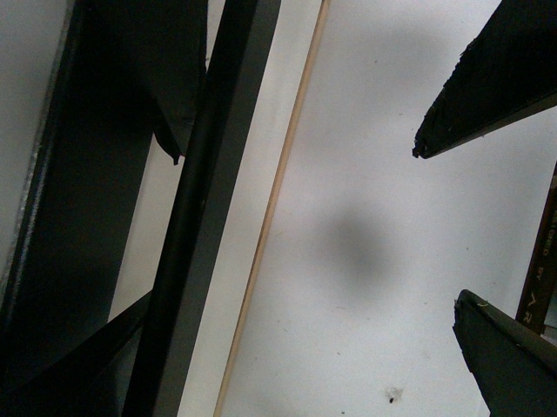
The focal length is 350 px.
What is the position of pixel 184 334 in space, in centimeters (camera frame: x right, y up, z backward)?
(-2.1, -2.7, -7.8)

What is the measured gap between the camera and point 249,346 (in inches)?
9.48

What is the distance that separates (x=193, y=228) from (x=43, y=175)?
0.037m

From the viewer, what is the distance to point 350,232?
0.736ft

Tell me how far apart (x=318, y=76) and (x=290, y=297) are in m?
0.151

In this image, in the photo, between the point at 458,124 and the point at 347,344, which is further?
the point at 347,344

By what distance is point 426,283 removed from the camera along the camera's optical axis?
21.0 centimetres

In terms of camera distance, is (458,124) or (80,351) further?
(458,124)

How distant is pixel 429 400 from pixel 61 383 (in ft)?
0.685

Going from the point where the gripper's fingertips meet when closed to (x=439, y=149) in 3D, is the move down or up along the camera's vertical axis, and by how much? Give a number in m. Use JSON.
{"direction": "up", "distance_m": 0.040}

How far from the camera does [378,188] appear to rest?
0.723 ft

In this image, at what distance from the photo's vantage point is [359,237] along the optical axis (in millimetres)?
222

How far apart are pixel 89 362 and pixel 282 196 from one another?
17.9 cm

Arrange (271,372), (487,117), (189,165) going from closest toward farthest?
1. (189,165)
2. (487,117)
3. (271,372)

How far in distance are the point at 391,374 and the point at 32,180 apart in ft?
0.703

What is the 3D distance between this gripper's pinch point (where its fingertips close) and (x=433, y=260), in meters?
0.137

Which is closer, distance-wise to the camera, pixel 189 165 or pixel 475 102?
pixel 189 165

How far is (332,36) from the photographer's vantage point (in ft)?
0.762

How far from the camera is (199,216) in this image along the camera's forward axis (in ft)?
0.209

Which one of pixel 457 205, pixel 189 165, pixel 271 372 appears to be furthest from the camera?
pixel 271 372

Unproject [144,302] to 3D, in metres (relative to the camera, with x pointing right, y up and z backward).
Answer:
(-0.033, -0.022, -0.085)

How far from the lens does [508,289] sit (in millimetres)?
198

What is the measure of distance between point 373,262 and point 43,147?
0.619 ft

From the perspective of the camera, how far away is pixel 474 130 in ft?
0.295

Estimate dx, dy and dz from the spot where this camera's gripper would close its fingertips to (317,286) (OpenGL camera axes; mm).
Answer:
(17, -27, -127)

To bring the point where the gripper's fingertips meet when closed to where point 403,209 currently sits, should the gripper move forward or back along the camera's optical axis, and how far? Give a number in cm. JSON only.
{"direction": "forward", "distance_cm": 11.4}

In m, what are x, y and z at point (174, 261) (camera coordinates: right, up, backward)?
(-0.019, -0.009, -0.065)
